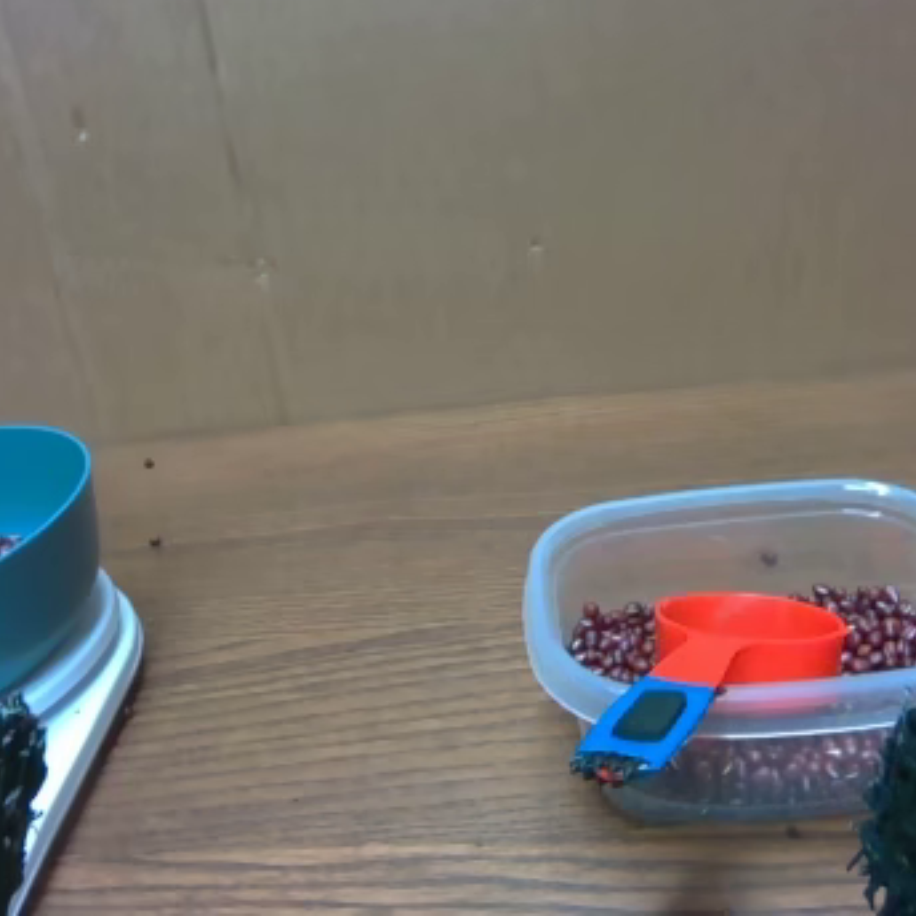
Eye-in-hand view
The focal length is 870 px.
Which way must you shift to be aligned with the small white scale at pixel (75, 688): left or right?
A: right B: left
B
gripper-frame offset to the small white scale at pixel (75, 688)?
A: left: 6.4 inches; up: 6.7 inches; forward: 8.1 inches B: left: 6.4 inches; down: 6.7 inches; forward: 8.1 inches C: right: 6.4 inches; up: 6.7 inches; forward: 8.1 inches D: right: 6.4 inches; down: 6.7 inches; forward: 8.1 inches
B
